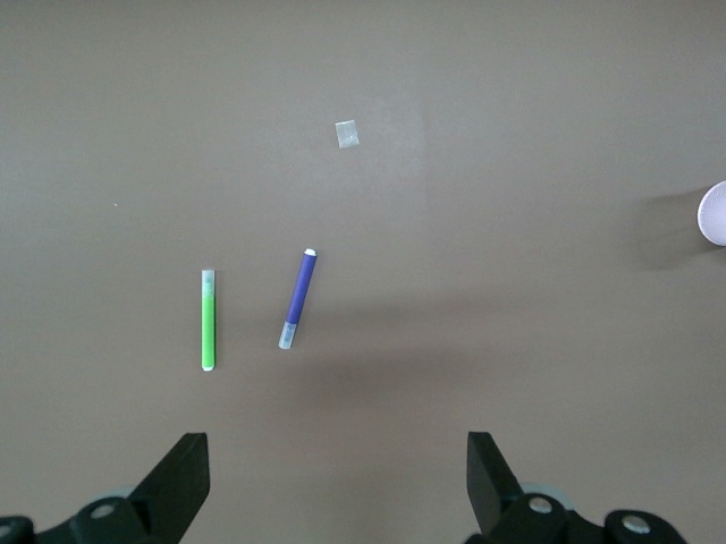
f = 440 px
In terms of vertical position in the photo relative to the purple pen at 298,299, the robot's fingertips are further down.
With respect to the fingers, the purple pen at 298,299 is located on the left.
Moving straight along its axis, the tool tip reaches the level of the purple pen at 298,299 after 39.1cm.
